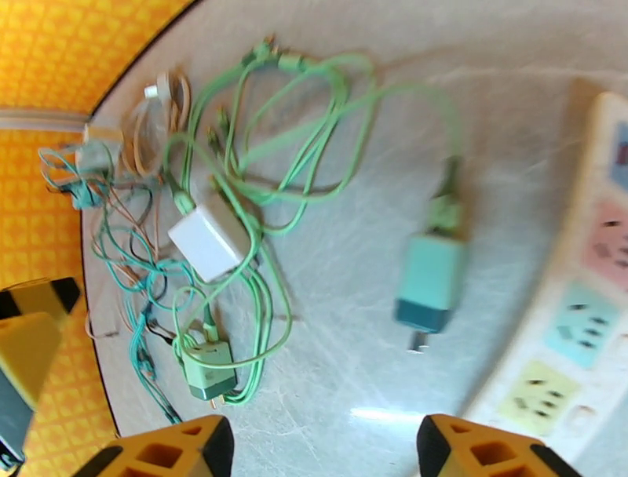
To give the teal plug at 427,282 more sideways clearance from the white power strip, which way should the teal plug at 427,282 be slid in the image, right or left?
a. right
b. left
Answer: b.
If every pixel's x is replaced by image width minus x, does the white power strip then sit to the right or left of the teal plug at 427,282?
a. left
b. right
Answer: a.
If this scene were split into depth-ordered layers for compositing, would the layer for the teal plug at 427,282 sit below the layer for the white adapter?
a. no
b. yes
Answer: a.
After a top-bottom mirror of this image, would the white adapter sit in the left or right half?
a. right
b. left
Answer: b.
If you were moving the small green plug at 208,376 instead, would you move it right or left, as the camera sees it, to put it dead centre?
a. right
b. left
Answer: a.
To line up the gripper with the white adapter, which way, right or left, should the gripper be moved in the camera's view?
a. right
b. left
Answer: b.
